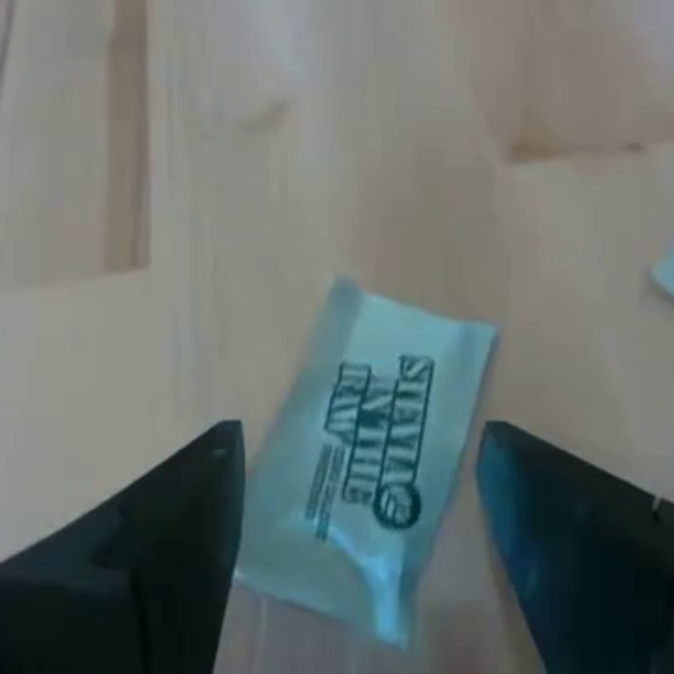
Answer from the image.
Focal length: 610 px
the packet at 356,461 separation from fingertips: 0.003 m
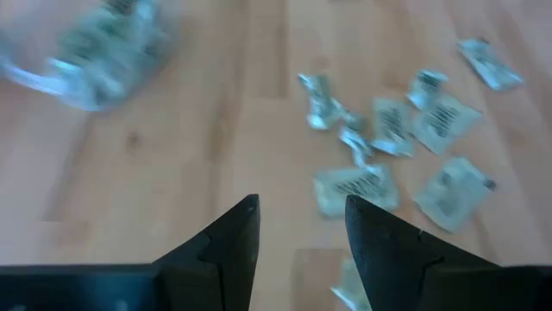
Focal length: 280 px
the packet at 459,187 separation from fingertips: 0.160 m
